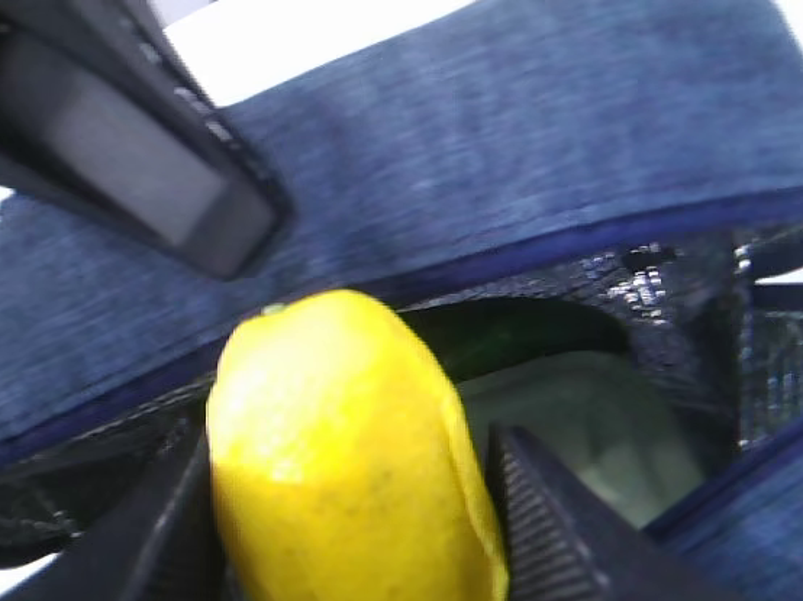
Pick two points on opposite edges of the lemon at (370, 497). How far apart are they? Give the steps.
Actual size ≈ 3.8 cm
Opposite edges: (224, 543), (478, 464)
Size in the image = sqrt((478 - 224)^2 + (543 - 464)^2) = 266 px
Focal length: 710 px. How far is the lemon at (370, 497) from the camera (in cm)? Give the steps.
Depth = focal length * actual size / size in the image = 710 * 3.8 / 266 = 10.1 cm
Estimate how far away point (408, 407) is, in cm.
10.1
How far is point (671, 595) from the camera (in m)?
0.071
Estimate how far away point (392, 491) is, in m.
0.098
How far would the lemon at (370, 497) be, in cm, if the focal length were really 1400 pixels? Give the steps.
Depth = focal length * actual size / size in the image = 1400 * 3.8 / 266 = 20.0 cm
